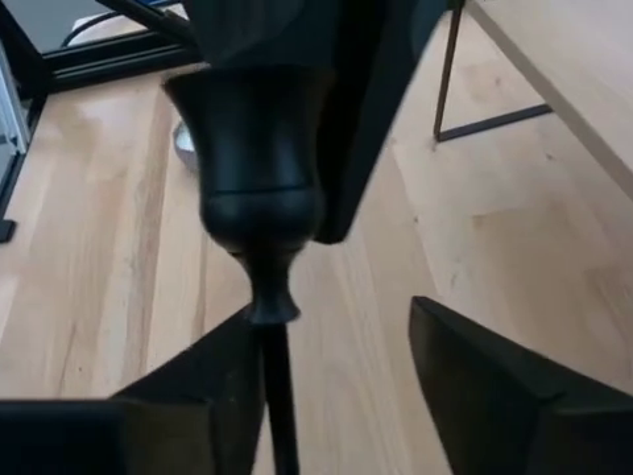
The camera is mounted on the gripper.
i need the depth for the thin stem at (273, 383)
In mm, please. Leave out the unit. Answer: 87
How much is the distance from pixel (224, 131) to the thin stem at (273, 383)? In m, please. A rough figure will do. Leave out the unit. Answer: 0.05
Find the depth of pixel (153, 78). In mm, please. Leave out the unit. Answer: 548
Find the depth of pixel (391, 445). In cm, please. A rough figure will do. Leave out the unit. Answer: 28
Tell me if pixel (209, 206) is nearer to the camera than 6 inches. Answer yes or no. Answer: Yes
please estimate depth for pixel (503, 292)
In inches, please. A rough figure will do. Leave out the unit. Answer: 13
